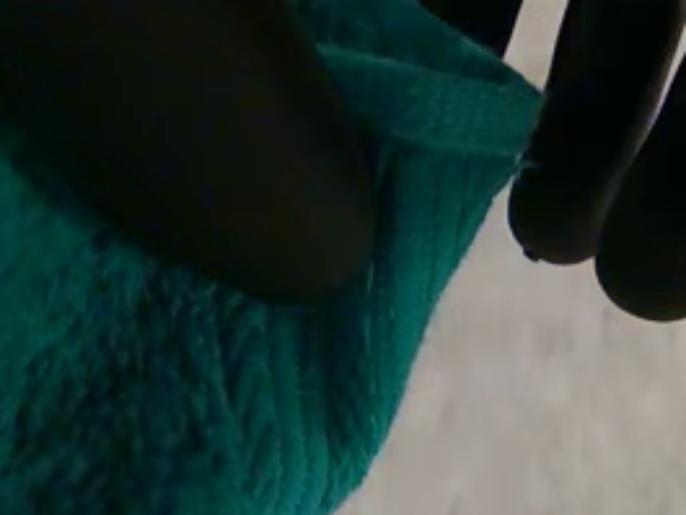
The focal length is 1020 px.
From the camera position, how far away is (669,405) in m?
0.59

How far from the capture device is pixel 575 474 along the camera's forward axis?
563 mm

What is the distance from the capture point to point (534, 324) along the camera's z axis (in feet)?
1.98

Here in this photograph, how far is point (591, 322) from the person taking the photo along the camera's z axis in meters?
0.61

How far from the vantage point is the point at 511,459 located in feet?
1.84
